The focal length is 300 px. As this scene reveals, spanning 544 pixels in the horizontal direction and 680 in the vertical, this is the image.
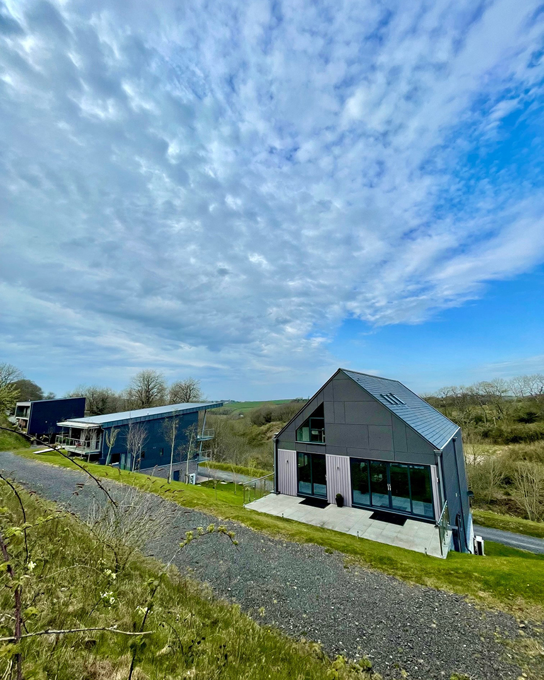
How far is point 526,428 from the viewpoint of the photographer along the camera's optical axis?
3262cm

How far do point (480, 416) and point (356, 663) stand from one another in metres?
41.9

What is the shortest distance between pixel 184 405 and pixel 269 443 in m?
15.8

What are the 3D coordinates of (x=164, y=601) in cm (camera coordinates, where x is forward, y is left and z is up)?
(531, 189, -457)

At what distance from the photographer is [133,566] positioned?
6.66 metres

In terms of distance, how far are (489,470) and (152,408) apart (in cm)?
3191

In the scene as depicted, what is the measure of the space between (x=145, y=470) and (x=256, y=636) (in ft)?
75.9

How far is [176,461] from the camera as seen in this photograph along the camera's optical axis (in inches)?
1069

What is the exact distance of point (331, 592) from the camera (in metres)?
6.64

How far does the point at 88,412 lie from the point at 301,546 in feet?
161

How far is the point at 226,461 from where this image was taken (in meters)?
37.7

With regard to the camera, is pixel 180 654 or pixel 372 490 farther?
pixel 372 490

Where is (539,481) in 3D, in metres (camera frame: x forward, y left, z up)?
(23.83, -20.94, -11.12)

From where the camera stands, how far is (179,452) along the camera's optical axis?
27406 millimetres

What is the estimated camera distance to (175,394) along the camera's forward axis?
51.7 metres

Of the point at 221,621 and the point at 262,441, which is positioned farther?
the point at 262,441

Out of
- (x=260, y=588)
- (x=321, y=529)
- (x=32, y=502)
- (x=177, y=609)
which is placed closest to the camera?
(x=177, y=609)

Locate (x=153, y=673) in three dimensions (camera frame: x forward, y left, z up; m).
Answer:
(3.49, 1.35, -3.82)

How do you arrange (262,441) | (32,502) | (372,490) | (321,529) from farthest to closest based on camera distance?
(262,441) → (372,490) → (321,529) → (32,502)

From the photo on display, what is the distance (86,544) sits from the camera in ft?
20.1

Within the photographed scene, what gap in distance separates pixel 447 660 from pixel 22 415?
51.0 metres

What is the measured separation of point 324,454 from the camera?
1565cm

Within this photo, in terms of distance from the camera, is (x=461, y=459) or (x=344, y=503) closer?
(x=344, y=503)
